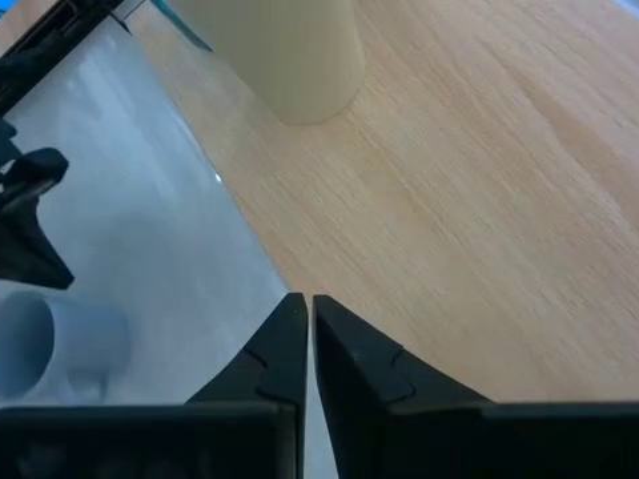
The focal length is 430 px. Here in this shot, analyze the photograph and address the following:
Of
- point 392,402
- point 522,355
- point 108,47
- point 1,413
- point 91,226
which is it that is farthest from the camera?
point 108,47

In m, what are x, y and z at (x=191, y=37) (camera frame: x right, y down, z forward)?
(-0.083, -0.131, 0.273)

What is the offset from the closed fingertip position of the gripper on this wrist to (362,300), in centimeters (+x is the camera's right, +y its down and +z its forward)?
(1.9, 0.9, 9.0)

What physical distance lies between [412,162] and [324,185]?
4.4cm

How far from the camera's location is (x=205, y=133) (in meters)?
0.25

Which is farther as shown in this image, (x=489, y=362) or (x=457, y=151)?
(x=457, y=151)

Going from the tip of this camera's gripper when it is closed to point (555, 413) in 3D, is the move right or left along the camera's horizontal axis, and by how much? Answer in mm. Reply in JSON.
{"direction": "right", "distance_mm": 20}

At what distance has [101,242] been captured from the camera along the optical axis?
0.43m

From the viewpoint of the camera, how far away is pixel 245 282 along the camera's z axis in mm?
372

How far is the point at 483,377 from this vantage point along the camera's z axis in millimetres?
178

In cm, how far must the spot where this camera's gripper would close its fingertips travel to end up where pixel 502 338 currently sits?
10.4

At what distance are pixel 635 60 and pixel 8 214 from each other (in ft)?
1.26

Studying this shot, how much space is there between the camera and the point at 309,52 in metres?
0.18

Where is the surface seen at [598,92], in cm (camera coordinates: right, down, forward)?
(11.9, -6.3, 19.5)

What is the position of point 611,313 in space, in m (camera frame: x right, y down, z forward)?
(0.109, 0.028, 0.172)

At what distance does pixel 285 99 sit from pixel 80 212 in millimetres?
352

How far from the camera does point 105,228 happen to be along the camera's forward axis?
1.435 feet

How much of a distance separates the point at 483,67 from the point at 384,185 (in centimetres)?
7.3

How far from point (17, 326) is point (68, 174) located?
0.679 ft

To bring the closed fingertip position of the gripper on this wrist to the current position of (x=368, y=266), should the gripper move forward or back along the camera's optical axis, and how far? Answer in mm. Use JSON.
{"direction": "forward", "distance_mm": 94}

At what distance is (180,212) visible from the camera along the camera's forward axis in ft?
1.36

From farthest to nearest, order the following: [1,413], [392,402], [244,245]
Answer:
[244,245] → [392,402] → [1,413]

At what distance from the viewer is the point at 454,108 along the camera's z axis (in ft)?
0.69

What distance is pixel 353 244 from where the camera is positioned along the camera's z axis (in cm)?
20.8

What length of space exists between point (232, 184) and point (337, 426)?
0.17 metres

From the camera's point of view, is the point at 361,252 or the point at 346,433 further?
the point at 361,252

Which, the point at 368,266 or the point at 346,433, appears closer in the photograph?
the point at 346,433
